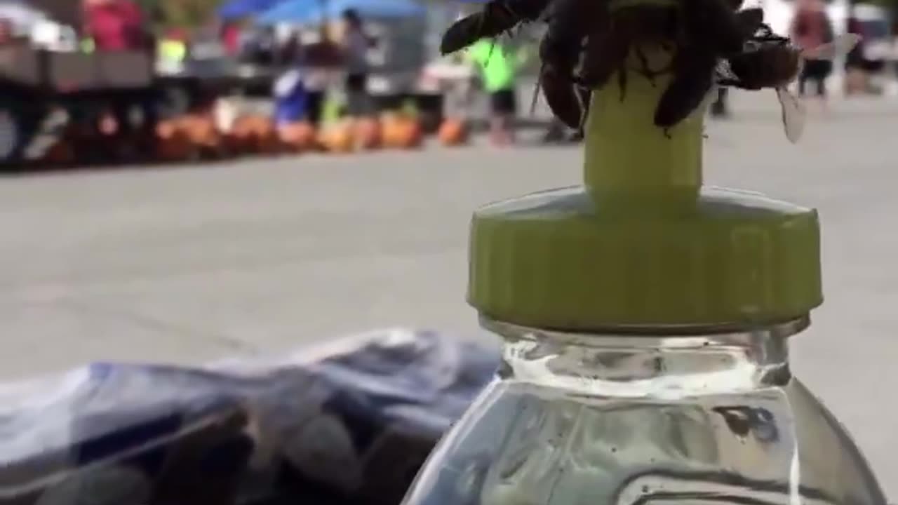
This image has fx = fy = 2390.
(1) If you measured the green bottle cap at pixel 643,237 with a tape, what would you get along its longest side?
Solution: 0.036 m
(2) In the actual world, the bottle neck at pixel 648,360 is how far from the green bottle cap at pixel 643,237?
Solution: 0.018 m
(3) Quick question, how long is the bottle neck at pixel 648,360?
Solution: 0.031 m
